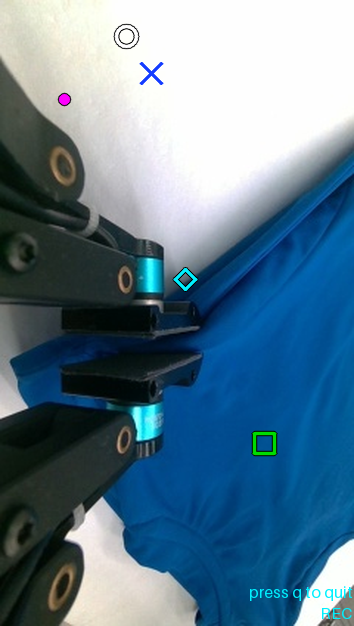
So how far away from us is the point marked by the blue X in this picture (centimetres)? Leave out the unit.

9.2

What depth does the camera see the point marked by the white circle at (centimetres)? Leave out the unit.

8.6

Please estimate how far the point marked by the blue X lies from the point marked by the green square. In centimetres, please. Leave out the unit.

17.8

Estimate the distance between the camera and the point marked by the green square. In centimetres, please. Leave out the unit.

18.0

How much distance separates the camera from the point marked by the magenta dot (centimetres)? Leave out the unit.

8.4

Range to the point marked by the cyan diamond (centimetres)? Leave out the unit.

10.9

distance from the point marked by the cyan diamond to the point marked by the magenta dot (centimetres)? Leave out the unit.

6.1

